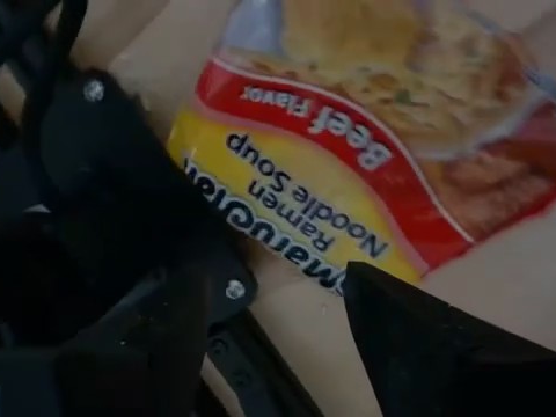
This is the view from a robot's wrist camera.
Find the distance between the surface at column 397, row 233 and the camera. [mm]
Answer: 134 mm.
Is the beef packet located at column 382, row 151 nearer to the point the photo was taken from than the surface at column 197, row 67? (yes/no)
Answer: Yes.
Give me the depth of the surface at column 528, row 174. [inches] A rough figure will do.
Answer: 5 in.
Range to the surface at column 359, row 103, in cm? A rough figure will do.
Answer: 12 cm.
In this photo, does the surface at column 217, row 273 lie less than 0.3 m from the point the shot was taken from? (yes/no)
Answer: Yes.
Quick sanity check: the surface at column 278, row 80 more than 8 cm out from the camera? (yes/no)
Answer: Yes.
